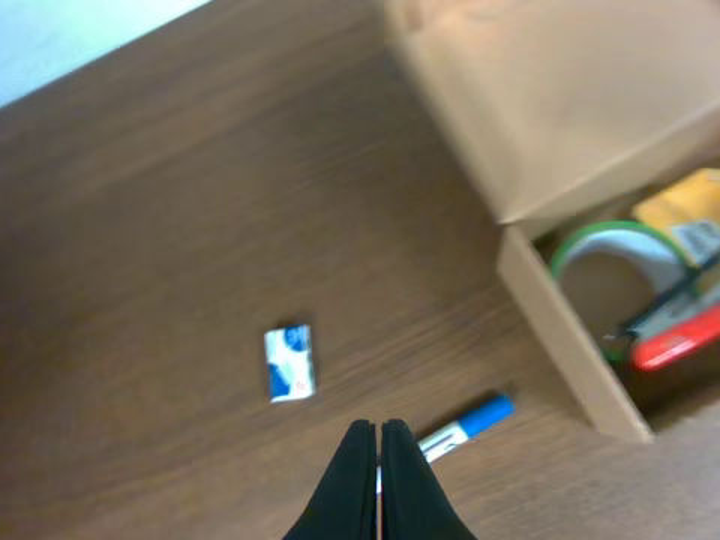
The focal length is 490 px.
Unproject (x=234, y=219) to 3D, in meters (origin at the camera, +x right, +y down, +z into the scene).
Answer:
(-0.109, -0.044, 0.433)

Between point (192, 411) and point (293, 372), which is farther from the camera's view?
point (192, 411)

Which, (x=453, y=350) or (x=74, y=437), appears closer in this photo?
(x=453, y=350)

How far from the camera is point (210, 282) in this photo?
42.3 cm

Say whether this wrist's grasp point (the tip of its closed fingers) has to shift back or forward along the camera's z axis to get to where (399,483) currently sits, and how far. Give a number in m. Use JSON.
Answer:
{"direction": "back", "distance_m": 0.027}

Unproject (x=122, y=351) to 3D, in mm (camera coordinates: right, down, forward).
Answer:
(-203, 70, 426)

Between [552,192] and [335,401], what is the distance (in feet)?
0.716

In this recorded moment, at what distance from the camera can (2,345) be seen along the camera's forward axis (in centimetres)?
45.7

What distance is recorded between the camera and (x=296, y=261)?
1.343ft

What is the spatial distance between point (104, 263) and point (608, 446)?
441 mm

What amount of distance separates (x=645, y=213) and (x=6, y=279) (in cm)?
55.8

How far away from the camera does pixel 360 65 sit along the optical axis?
44.2 cm

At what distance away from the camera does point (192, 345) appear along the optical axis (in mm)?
412

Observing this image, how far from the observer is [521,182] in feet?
0.907

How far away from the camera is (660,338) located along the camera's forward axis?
0.263 metres

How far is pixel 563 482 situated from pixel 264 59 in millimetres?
440

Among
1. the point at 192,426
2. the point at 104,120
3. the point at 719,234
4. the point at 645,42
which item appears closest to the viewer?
the point at 645,42

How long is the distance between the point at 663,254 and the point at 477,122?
0.149 m

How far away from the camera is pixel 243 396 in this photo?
391 mm

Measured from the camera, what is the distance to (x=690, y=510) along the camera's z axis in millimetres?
302

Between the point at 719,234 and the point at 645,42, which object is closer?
the point at 645,42

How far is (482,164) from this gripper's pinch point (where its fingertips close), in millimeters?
219

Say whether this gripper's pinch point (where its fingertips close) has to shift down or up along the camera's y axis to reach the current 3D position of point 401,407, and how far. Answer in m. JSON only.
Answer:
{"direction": "down", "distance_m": 0.068}

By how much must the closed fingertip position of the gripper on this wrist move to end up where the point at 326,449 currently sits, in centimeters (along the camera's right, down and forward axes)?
(-2.9, 10.1, 27.1)

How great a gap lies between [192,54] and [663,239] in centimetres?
45.1

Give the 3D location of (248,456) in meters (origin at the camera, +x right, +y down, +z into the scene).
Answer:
(-0.086, 0.144, 0.378)

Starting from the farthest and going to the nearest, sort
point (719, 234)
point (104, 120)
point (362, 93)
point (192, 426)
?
1. point (104, 120)
2. point (362, 93)
3. point (192, 426)
4. point (719, 234)
